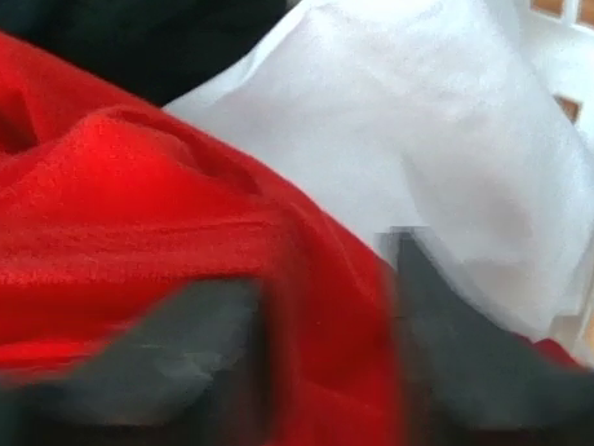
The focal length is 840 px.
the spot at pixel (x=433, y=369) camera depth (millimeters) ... 83
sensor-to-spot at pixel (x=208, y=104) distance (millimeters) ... 292
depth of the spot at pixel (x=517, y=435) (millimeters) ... 44
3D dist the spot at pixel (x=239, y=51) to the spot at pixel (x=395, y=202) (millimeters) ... 83
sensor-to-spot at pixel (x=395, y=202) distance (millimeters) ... 299
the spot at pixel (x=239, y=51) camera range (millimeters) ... 315
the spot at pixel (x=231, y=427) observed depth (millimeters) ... 89
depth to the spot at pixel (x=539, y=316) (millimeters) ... 330
